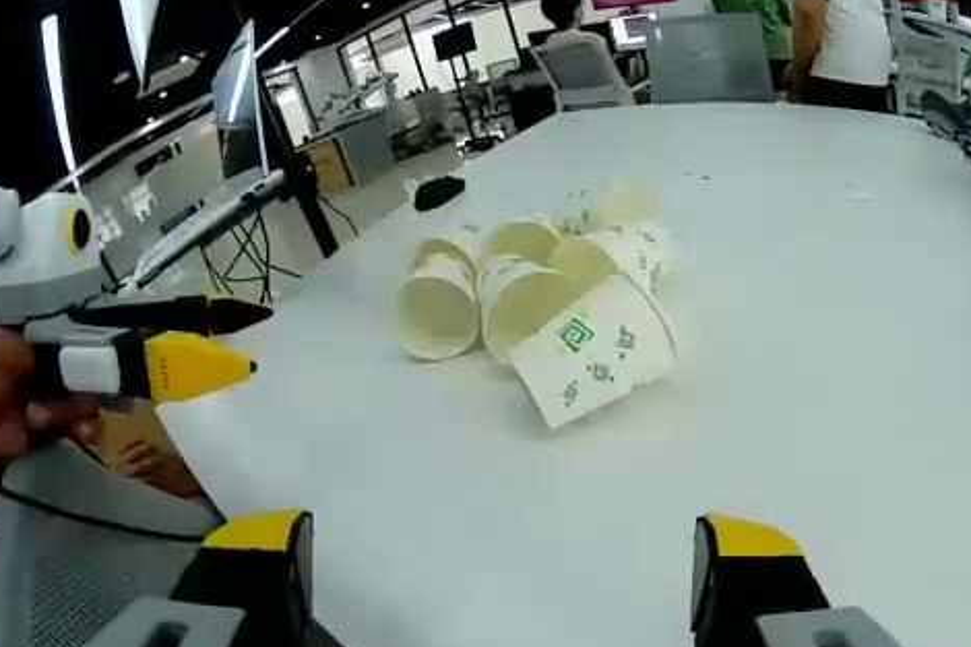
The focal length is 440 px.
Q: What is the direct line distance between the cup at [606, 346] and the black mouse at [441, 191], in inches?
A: About 21.4 inches
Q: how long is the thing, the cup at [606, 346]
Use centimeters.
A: About 8.3 centimeters
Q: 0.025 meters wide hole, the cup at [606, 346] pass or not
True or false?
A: False
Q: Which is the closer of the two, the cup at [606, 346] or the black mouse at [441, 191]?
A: The cup
